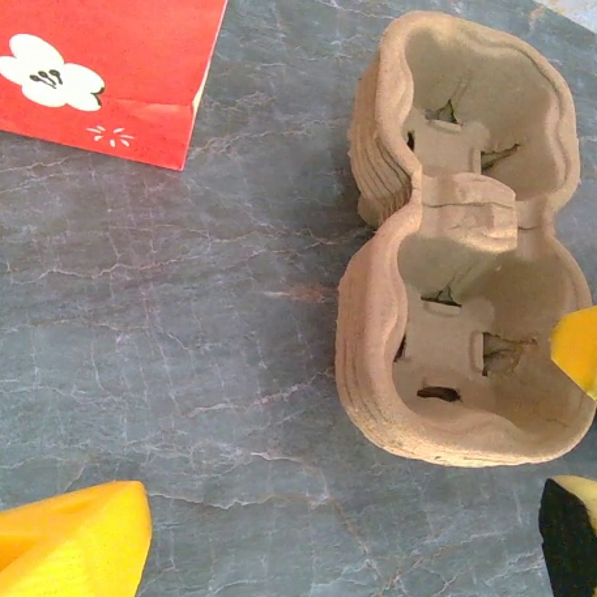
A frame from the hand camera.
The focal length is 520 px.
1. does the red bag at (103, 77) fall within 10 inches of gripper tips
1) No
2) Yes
2
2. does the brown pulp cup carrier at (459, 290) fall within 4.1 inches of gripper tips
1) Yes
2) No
2
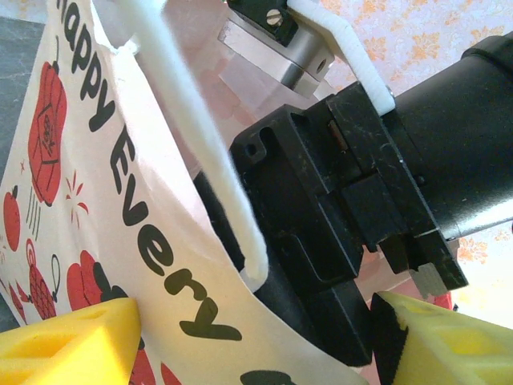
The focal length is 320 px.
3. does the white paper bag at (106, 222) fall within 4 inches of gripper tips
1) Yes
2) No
1
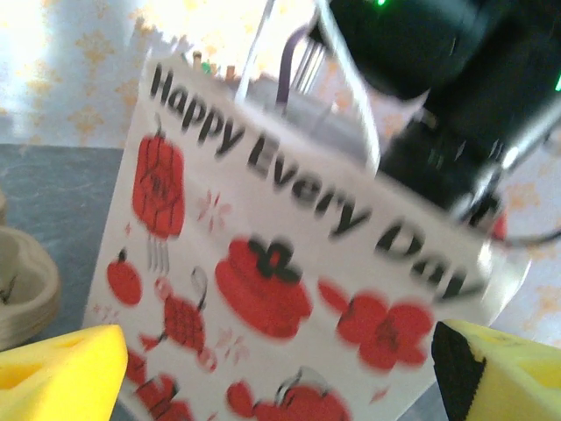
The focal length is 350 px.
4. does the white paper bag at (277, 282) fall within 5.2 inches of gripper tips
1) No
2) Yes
2
